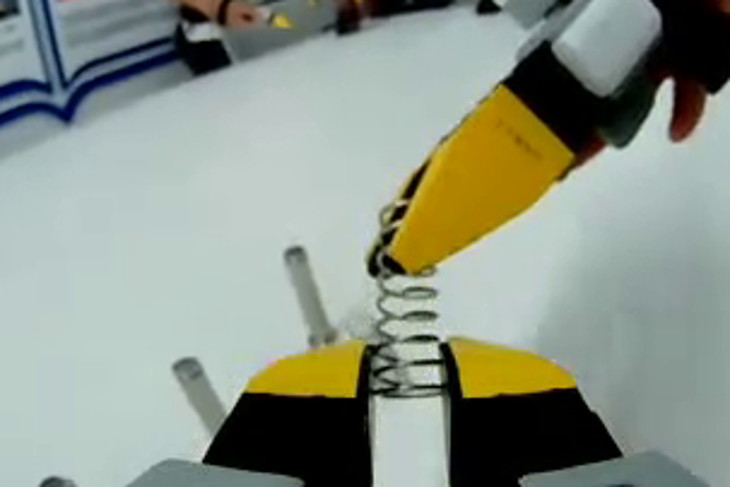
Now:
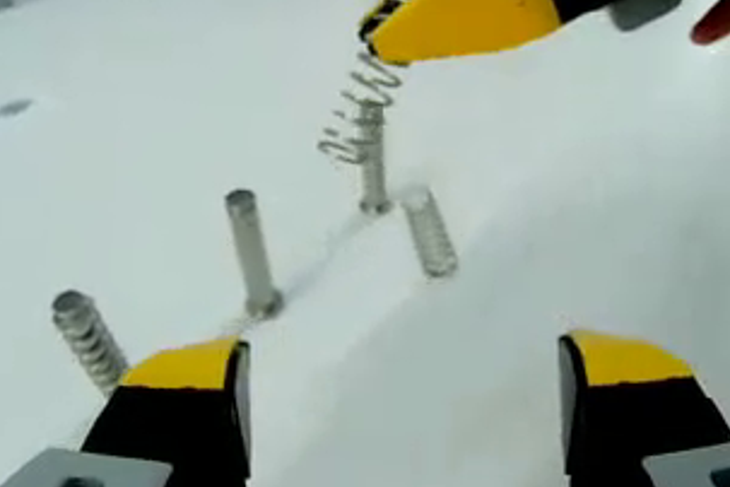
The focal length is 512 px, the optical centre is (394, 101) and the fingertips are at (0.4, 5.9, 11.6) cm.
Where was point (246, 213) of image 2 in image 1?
[195, 377]
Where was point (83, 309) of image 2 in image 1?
out of view
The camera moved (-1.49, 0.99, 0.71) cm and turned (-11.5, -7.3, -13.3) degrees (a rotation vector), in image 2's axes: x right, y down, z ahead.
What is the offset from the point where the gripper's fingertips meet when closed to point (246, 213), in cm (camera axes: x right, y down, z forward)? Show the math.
Same point in image 1: (195, 377)
Lens distortion: too large to triangulate
Depth ≈ 17.6 cm
Right of the camera ≈ -5.3 cm
Down from the camera ≈ 4.0 cm
From the fingertips = (right, down, depth) - fingertips = (-5.3, 4.0, 17.6) - (0.4, 5.9, 11.6) = (-5.7, -1.9, 6.0) cm
Is that point where the fingertips would close? no
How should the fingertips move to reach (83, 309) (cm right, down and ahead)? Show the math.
Same point in image 1: out of view, so can't triangulate
Depth ≈ 12.7 cm
Right of the camera ≈ -9.6 cm
Down from the camera ≈ 6.4 cm
From the fingertips = (right, down, depth) - fingertips = (-9.6, 6.4, 12.7) - (0.4, 5.9, 11.6) = (-10.0, 0.5, 1.1) cm
Is that point where the fingertips would close? no
